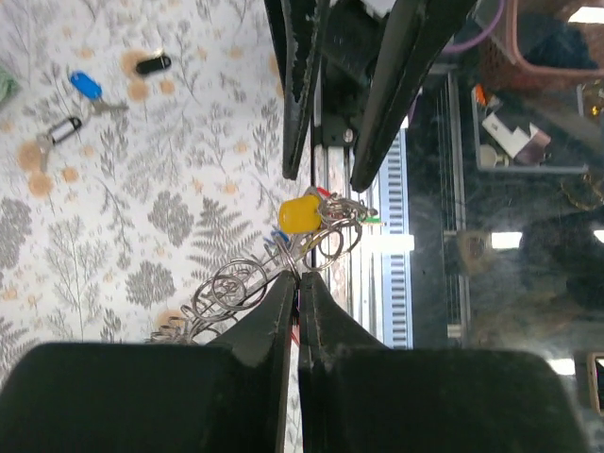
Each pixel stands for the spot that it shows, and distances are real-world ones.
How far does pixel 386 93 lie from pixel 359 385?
0.286ft

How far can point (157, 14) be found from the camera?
510 millimetres

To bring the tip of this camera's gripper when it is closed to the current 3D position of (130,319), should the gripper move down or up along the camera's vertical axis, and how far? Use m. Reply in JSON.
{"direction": "down", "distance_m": 0.092}

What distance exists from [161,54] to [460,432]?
22.85 inches

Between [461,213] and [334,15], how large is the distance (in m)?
0.31

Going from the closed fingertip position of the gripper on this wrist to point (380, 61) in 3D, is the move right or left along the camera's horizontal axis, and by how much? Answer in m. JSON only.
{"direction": "right", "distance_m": 0.025}

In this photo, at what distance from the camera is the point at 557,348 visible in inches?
19.73

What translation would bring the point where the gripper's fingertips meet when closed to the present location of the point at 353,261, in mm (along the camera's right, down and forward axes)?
(69, 22, 343)

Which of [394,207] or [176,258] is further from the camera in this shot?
[394,207]

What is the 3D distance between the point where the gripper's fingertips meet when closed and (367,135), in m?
0.07

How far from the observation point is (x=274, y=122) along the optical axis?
1.659 ft

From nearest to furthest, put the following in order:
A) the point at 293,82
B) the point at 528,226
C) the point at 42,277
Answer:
the point at 293,82 < the point at 42,277 < the point at 528,226

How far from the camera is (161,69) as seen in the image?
1.632 ft

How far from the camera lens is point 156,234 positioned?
1.558ft

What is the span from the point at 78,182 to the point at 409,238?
44.5 cm

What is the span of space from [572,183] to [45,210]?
73.4 centimetres

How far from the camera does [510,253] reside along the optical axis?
51.3 cm

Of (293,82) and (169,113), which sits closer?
(293,82)

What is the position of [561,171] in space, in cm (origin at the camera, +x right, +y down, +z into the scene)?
(38.0, -8.9, 53.7)

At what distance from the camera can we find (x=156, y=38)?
0.51 meters

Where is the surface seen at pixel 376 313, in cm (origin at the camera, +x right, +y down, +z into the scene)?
(9.5, 10.9, 48.7)

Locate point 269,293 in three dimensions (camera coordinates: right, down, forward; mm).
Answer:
(-11, 19, 113)

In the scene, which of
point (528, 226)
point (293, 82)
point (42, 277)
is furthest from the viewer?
point (528, 226)

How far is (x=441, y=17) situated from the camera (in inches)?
3.40

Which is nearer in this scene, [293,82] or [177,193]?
[293,82]

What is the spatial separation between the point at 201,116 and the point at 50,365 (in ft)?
1.67

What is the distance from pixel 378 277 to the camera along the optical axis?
0.49 meters
